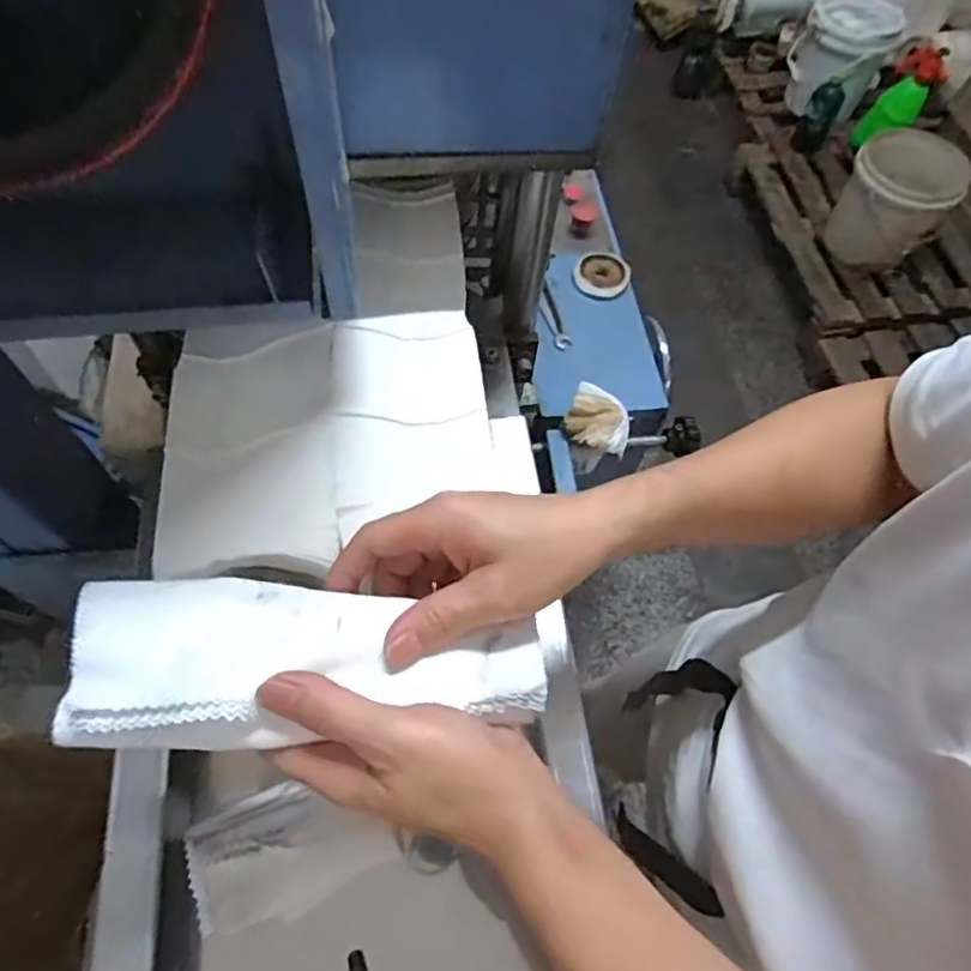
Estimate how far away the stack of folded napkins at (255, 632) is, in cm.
31.0
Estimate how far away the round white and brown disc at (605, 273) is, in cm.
92.2
